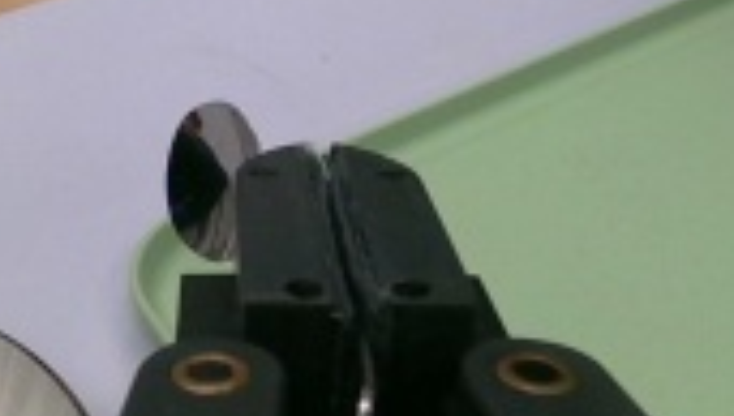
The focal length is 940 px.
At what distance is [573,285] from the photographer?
11.90 inches

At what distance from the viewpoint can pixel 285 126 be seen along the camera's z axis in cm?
36.7

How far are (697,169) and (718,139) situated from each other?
23 mm

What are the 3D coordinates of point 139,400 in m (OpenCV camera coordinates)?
(-0.017, 0.014, 0.068)

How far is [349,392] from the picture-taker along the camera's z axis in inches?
3.37

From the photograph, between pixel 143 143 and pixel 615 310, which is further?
pixel 143 143

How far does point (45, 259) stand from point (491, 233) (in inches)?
5.92

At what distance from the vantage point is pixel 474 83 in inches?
15.52

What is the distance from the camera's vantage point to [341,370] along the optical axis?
0.277 ft

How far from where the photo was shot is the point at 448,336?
8.3cm

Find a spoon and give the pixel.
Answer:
(212, 177)

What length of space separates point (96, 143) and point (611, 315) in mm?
197

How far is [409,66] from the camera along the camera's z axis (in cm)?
40.3

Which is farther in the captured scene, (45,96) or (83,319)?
(45,96)

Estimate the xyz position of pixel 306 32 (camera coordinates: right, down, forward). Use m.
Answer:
(-0.028, -0.080, 0.424)

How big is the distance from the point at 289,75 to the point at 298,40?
0.098 feet

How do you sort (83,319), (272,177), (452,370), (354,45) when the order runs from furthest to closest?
(354,45) → (83,319) → (272,177) → (452,370)

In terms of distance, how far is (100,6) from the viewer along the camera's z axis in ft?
1.45
